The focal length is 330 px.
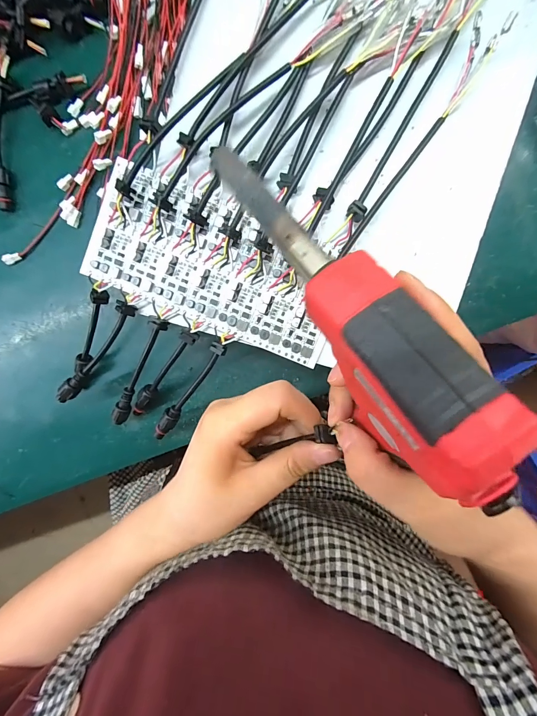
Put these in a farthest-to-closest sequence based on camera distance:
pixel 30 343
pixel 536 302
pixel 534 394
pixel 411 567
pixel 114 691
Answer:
pixel 534 394 → pixel 30 343 → pixel 536 302 → pixel 411 567 → pixel 114 691

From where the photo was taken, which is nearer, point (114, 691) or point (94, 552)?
point (114, 691)

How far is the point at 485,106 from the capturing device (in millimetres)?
207

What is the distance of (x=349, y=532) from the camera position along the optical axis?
18.8 cm

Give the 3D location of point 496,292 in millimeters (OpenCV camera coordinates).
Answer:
(173, -50, 249)

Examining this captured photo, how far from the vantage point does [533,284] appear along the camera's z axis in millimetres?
243

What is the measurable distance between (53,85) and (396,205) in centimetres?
26.8

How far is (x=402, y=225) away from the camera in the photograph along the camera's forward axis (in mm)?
217

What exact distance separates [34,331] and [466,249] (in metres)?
0.337

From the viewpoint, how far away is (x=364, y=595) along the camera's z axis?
0.504 feet

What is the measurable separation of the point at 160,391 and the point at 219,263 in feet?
0.393

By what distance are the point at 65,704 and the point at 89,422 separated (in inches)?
7.07

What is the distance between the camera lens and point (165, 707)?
0.136 meters

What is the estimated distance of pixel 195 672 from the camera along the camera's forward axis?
14.4cm

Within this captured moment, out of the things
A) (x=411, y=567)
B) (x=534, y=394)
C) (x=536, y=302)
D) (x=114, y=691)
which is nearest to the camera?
(x=114, y=691)

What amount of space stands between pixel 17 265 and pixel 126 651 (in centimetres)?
28.1

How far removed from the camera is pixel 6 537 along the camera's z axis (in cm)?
123.6

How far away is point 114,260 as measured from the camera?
22.7 centimetres

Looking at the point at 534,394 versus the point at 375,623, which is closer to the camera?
the point at 375,623

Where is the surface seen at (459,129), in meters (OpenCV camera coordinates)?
(0.123, -0.146, 0.211)

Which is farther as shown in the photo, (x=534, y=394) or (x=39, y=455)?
(x=534, y=394)

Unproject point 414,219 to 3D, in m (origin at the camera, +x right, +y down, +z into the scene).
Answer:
(0.096, -0.091, 0.216)

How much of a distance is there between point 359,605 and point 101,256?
252mm
